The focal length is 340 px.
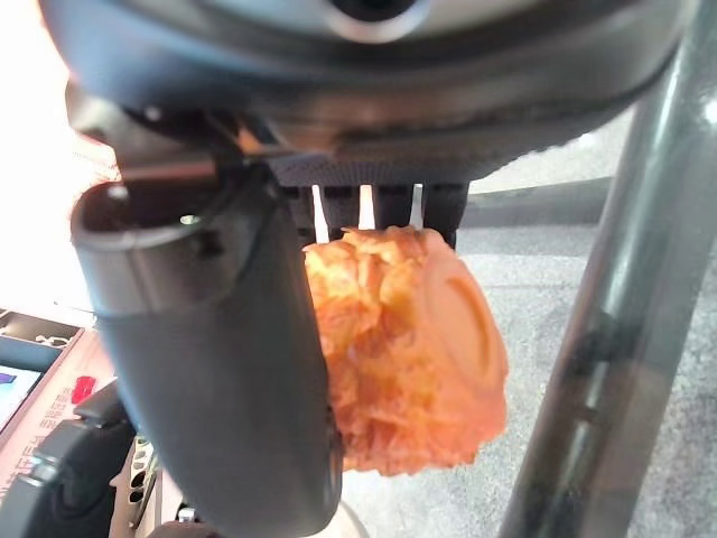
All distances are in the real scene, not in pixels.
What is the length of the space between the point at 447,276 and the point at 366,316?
28mm

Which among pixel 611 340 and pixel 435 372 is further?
pixel 611 340

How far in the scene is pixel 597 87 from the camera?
0.158 ft

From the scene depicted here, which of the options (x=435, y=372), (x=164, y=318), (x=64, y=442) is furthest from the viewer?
(x=64, y=442)

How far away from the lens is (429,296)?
9.1 cm

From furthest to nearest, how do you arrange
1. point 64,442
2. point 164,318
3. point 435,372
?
point 64,442 > point 435,372 > point 164,318

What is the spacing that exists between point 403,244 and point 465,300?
2.5 centimetres

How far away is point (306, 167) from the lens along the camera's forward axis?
67 millimetres

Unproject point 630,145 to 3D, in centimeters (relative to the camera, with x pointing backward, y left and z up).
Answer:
(-18.3, -14.8, 7.3)

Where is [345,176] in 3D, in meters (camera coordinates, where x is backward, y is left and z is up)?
(-0.074, 0.003, 0.023)

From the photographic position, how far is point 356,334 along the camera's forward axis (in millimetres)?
89

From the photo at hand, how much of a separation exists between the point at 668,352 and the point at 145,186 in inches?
7.62

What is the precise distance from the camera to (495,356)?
10.4 cm

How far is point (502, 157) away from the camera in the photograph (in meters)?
0.06

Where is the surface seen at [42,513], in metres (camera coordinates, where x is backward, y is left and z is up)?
(-0.123, 0.119, -0.088)

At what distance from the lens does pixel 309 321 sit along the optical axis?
2.48 inches

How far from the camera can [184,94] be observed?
42mm

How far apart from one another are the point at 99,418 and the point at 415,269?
14.8 cm

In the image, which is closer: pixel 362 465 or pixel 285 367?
pixel 285 367

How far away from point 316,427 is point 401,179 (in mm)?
56

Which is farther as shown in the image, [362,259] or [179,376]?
[362,259]

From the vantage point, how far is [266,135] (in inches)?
1.93

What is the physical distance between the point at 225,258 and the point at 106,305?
16 millimetres
